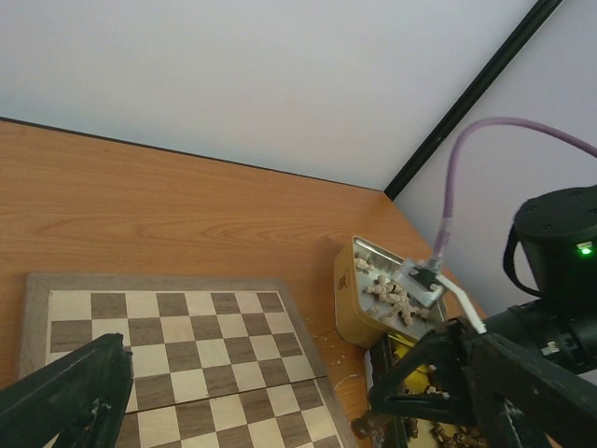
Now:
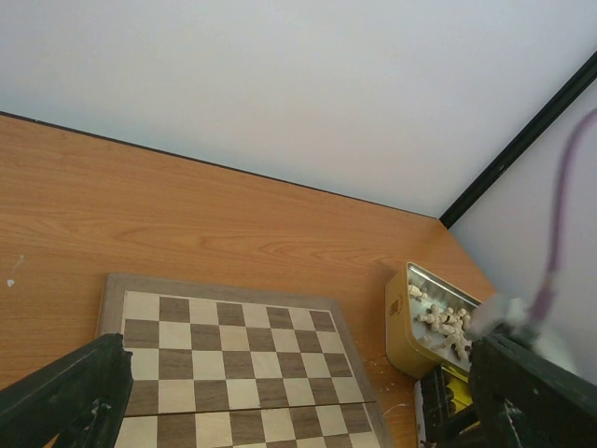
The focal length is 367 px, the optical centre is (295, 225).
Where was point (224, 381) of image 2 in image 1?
[168, 374]
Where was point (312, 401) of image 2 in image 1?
[263, 384]
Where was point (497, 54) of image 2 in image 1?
[431, 25]
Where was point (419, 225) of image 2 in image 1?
[364, 198]
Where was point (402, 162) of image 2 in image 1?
[345, 137]
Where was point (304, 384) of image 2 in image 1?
[254, 367]
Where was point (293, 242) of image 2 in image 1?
[237, 223]
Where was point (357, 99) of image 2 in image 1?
[296, 73]
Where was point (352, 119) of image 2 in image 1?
[291, 94]
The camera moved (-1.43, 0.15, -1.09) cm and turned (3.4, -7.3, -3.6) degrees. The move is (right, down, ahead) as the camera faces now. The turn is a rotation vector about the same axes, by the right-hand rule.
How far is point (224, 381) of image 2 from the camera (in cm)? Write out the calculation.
Match in image 1: (168, 374)
Lens distortion: small
Without the rotation = (168, 374) rotated by (-3.4, 7.3, 3.6) degrees = (206, 387)
Parallax in x = 206 − 224 = -18 px
Pixels from centre = 206 − 295 = -89 px
Depth = (focal length × move right − pixels from centre × move ahead) ÷ parallax = (367 × (-1.43) − (-89) × (-1.09)) ÷ (-18) = (-524.81 − 97.01) ÷ (-18) = -621.82 ÷ (-18) = 34.5 cm
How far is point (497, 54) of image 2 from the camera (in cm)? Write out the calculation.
Match in image 1: (431, 25)
Lens distortion: small
Without the rotation = (431, 25) rotated by (-3.4, 7.3, 3.6) degrees = (494, 52)
Parallax in x = 494 − 497 = -3 px, too small to triangulate
Depth by eye ≈ 71.1 cm
